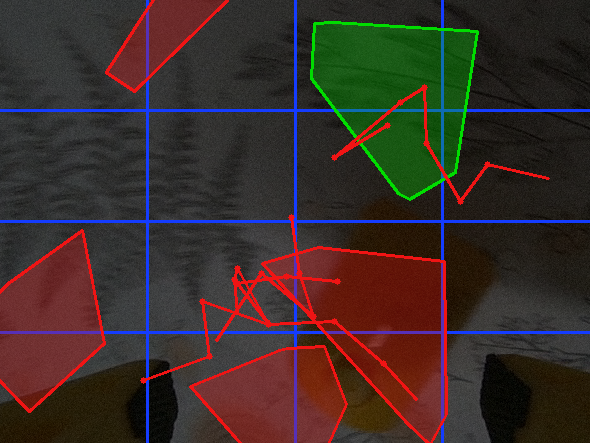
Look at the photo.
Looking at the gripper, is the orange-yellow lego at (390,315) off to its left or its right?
Right.
